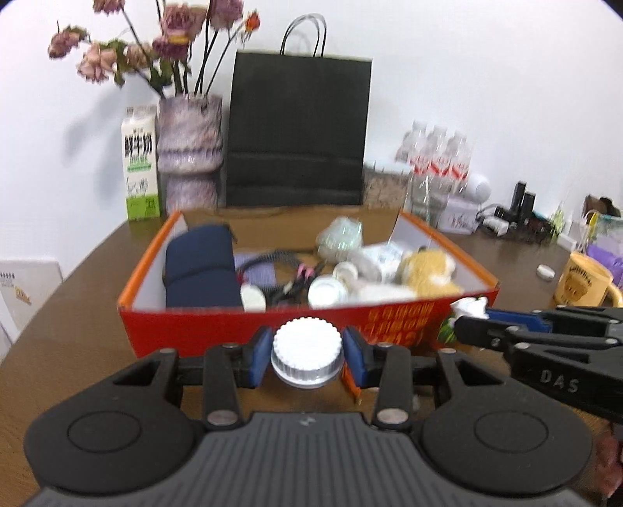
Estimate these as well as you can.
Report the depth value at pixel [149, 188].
51.7 centimeters
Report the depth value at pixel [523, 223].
70.7 centimeters
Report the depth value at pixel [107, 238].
44.2 centimeters
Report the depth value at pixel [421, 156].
60.1 centimeters
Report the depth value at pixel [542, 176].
70.6 centimeters
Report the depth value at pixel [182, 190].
51.4 centimeters
